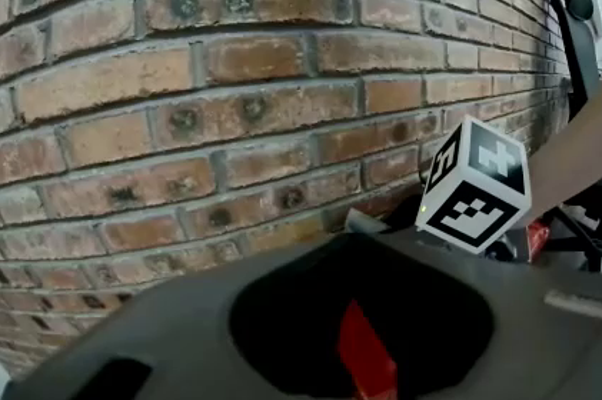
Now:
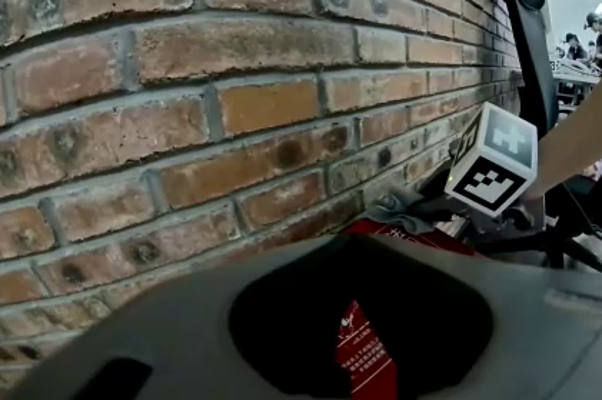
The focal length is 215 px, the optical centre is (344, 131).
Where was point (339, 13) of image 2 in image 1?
[436, 31]
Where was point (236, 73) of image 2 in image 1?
[376, 71]
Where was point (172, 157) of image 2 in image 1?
[331, 126]
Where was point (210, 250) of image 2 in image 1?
[338, 200]
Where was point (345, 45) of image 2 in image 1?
[439, 54]
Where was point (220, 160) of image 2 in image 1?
[360, 131]
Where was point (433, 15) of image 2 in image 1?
[498, 29]
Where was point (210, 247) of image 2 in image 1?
[339, 198]
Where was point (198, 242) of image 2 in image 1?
[332, 192]
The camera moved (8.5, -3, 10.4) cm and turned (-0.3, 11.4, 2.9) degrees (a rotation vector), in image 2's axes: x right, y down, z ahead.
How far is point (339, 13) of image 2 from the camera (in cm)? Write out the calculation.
In image 1: (436, 31)
Lens distortion: too large to triangulate
Depth by eye ≈ 24.7 cm
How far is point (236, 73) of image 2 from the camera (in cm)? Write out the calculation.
In image 1: (376, 71)
Lens distortion: too large to triangulate
Depth by eye ≈ 19.0 cm
